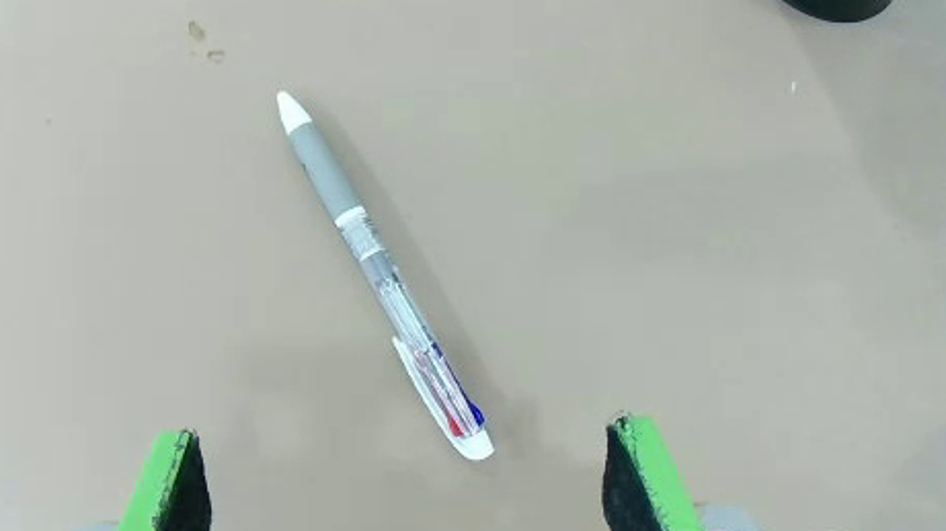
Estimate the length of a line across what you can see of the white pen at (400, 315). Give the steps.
Physical size ≈ 14.0 cm
Opposite edges: (277, 98), (481, 458)
Size in the image = sqrt((481 - 277)^2 + (458 - 98)^2) = 414 px
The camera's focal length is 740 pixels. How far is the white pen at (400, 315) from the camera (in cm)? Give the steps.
Depth = focal length * physical size / size in the image = 740 * 14.0 / 414 = 25.0 cm
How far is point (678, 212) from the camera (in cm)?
23.9
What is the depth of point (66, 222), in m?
0.269
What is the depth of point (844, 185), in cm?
23.1
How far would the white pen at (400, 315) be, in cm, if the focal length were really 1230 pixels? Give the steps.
Depth = focal length * physical size / size in the image = 1230 * 14.0 / 414 = 41.6 cm
